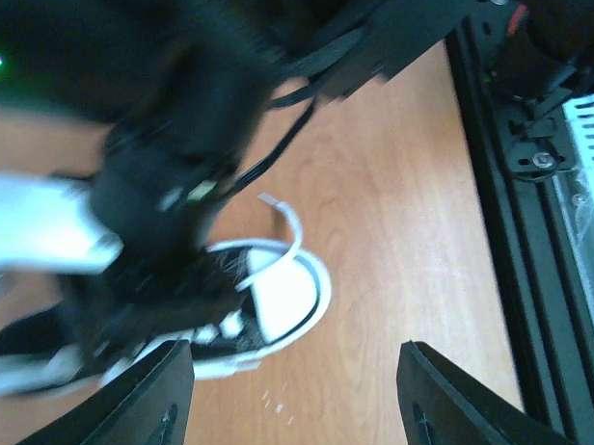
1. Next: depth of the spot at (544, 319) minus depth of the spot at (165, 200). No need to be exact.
18 cm
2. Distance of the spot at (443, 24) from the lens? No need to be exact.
11 cm
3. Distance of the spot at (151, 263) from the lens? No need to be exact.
16 cm
